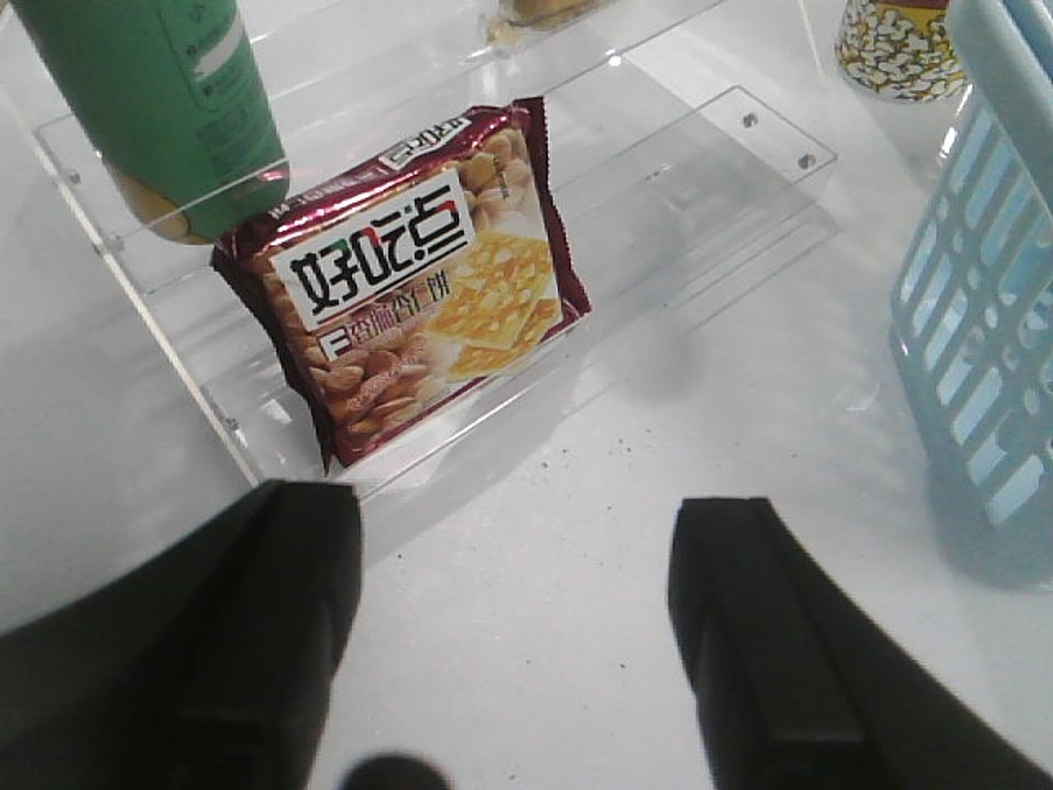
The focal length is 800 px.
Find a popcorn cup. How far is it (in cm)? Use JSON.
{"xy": [894, 50], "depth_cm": 49.3}
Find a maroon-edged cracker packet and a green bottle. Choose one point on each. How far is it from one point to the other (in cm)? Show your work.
Maroon-edged cracker packet: pixel (400, 283), depth ≈ 32.5 cm
Green bottle: pixel (155, 74), depth ≈ 26.3 cm
Gap across the image ≈ 9.3 cm
Depth gap = 32.5 − 26.3 = 6.2 cm
Straight-line distance = √(gap across the image² + depth gap²) = √(9.3² + 6.2²) = 11.2 cm
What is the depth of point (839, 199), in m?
0.47
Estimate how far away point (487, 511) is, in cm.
36.9
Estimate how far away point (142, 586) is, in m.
0.08
